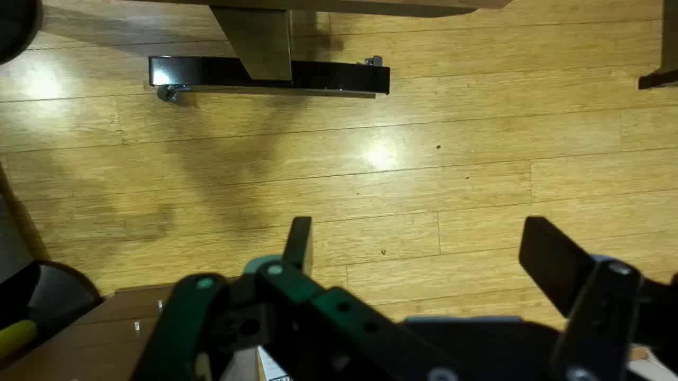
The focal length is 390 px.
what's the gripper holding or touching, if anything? nothing, it's empty
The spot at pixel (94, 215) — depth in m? The estimated depth of the spot at pixel (94, 215) from the camera is 1.113 m.
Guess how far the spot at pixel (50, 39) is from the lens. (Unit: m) The distance between the lens and the spot at pixel (50, 39) is 1.061 m.
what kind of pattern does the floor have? light wood planks with visible grain and seams
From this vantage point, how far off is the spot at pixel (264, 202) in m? The spot at pixel (264, 202) lies at roughly 1.160 m from the camera.
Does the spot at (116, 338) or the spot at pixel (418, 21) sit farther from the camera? Of the pair the spot at (116, 338) and the spot at pixel (418, 21), the one farther out is the spot at pixel (418, 21).
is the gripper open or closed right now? it's open, with a wide gap between the two fingers.
